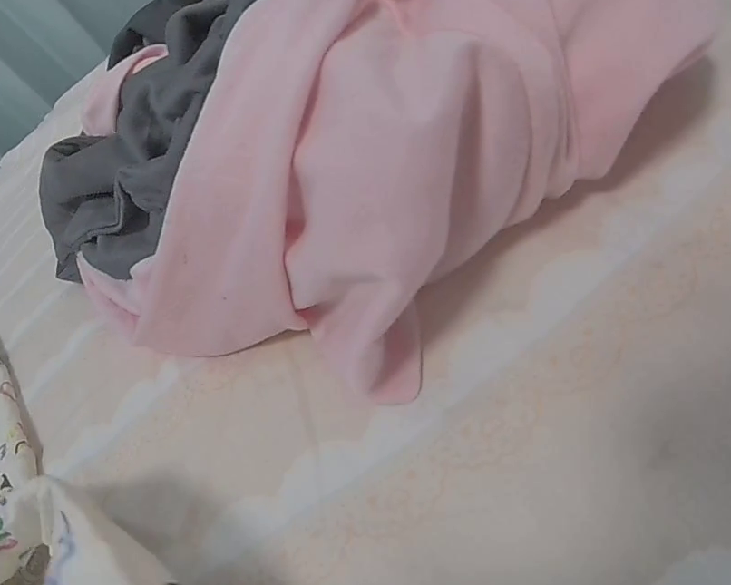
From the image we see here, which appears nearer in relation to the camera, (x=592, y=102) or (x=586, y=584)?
(x=586, y=584)

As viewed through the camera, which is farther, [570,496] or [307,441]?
[307,441]

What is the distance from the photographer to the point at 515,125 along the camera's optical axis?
118 millimetres

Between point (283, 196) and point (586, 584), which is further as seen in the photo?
point (283, 196)

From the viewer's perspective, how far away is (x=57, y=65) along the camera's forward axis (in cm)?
107.2

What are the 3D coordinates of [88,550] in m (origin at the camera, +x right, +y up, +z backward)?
(-0.063, -0.060, -0.085)

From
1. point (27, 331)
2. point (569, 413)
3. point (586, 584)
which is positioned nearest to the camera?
point (586, 584)

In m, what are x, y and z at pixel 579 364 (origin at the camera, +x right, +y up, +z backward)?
(0.054, -0.015, -0.116)

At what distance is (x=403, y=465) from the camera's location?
116 millimetres

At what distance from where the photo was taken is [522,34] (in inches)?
4.61

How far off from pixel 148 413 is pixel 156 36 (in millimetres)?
246

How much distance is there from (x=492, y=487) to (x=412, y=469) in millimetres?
21

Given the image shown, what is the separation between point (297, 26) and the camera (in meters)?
0.12

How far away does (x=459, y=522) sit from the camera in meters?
0.10

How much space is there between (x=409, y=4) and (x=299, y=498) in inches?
5.28

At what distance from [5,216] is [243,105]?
563 millimetres

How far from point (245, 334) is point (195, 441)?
0.04 meters

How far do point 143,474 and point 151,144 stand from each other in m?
0.14

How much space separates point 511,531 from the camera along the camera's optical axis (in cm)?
9.7

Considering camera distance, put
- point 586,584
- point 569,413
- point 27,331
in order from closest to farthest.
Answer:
point 586,584
point 569,413
point 27,331

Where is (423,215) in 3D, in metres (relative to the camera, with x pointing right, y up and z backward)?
(0.013, 0.017, -0.111)

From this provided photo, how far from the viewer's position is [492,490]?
0.344 ft

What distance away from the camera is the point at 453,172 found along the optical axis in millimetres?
111
